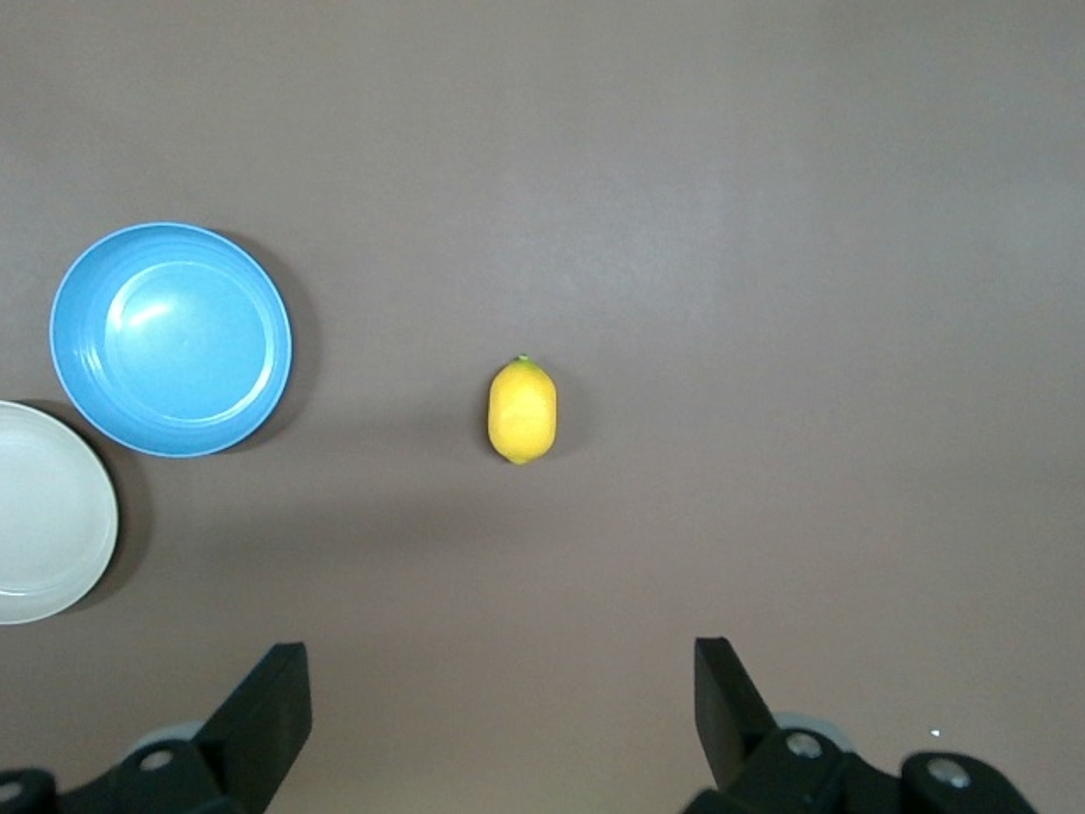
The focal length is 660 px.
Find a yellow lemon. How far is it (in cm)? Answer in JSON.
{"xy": [521, 412], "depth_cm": 54.0}
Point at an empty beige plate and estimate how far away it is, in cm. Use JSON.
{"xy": [44, 507], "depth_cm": 57.3}
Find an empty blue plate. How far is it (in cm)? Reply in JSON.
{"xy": [172, 341], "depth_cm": 56.7}
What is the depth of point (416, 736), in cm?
63.1
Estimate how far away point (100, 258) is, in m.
0.544
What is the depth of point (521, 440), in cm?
54.7
